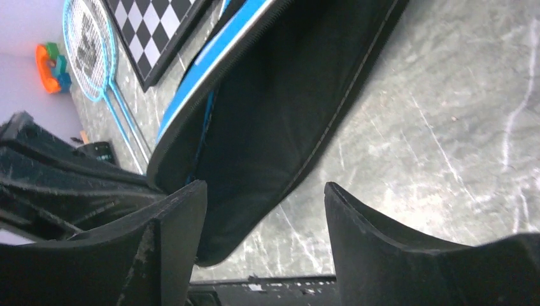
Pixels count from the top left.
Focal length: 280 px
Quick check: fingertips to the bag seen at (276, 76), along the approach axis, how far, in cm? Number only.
18.9

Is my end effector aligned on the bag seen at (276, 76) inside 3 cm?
No

